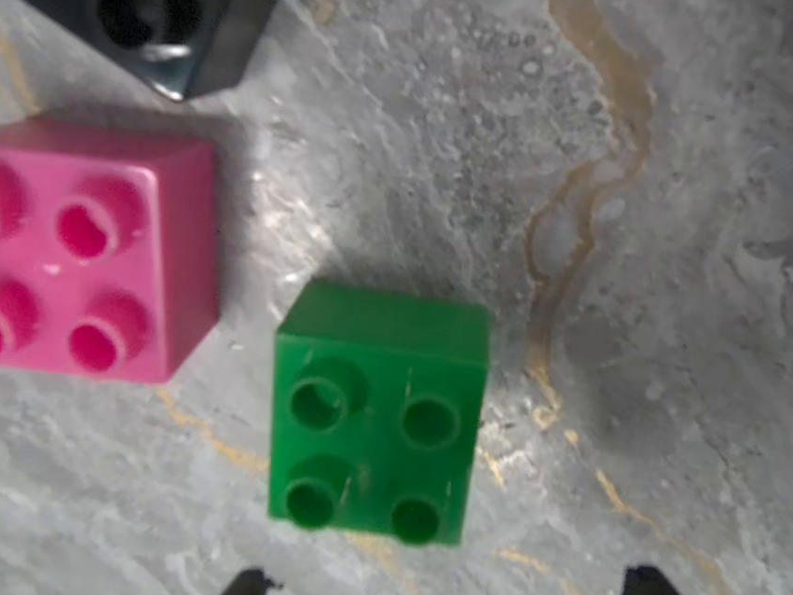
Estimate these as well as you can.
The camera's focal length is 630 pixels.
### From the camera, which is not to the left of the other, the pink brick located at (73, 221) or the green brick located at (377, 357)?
the green brick

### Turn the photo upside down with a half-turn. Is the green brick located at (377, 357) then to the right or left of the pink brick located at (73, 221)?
left

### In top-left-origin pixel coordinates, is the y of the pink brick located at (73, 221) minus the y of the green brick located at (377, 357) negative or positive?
negative

